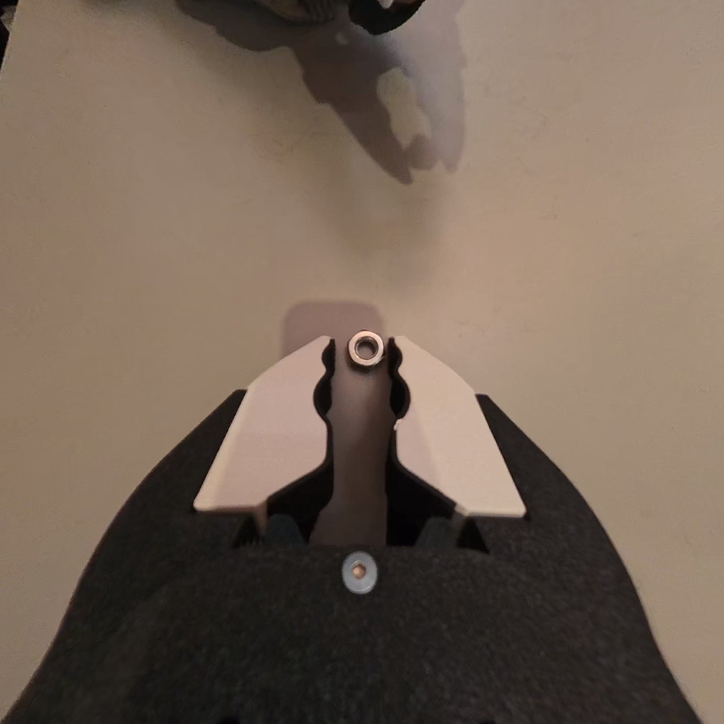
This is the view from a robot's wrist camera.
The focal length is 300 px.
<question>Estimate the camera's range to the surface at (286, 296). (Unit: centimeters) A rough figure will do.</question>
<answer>Its depth is about 15 cm.</answer>
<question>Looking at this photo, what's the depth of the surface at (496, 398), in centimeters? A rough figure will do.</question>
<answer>I'd estimate 14 cm.</answer>
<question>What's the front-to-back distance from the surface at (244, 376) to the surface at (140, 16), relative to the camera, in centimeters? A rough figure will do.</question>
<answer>The surface at (140, 16) is 4 cm farther back.</answer>
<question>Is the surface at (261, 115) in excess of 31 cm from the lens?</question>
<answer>No.</answer>
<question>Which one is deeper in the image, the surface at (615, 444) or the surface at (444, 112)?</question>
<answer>That would be the surface at (444, 112).</answer>
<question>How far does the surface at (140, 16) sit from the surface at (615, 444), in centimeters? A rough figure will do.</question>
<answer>35 cm</answer>
